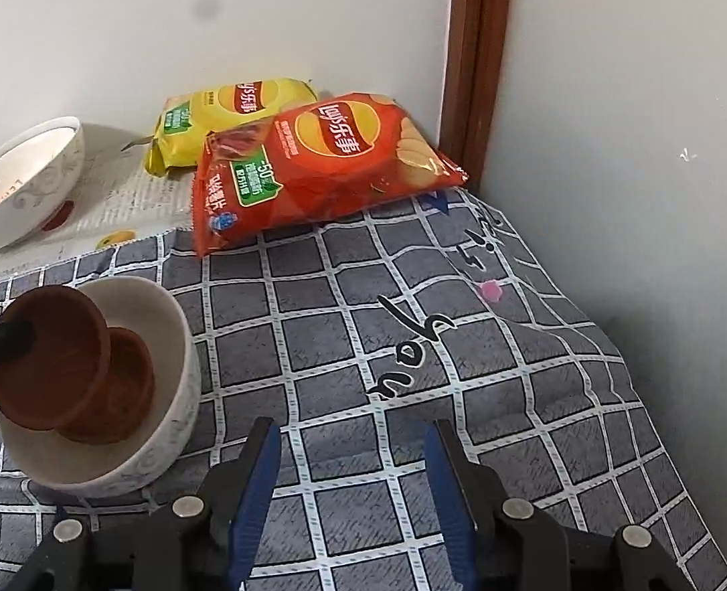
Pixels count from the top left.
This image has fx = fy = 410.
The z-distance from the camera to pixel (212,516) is 0.071 m.
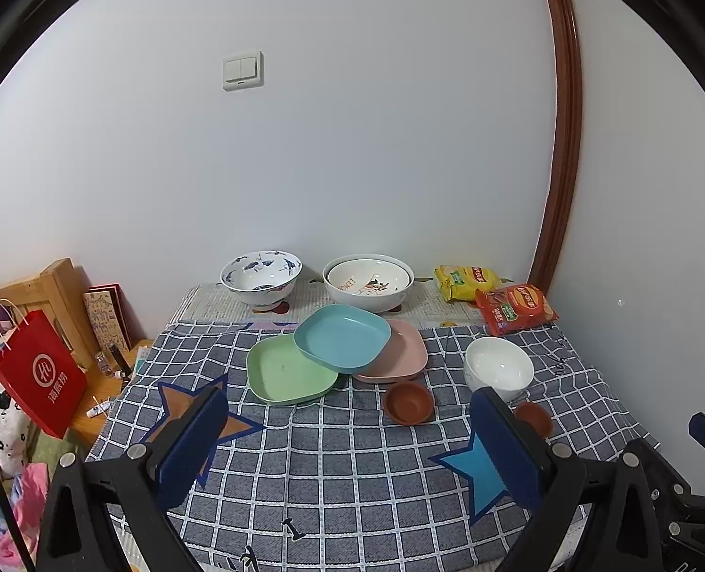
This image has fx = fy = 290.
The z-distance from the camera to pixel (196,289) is 0.677 m.
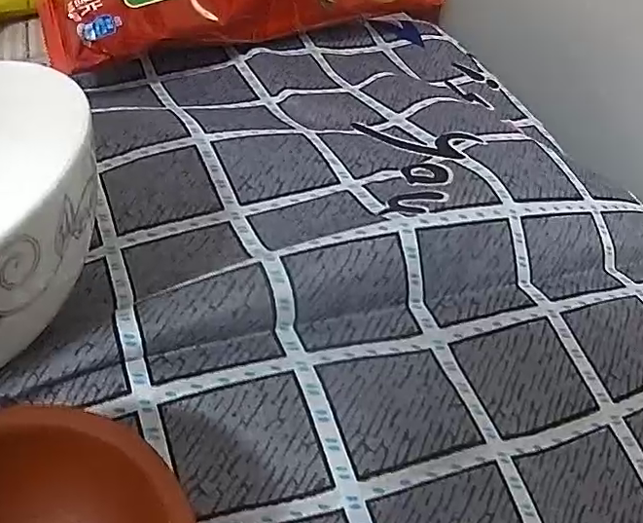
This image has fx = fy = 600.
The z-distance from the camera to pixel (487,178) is 0.205 m.
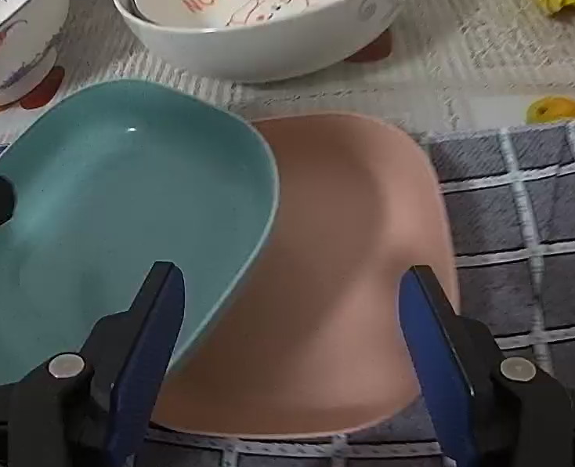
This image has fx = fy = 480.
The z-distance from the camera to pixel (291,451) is 0.177 m.
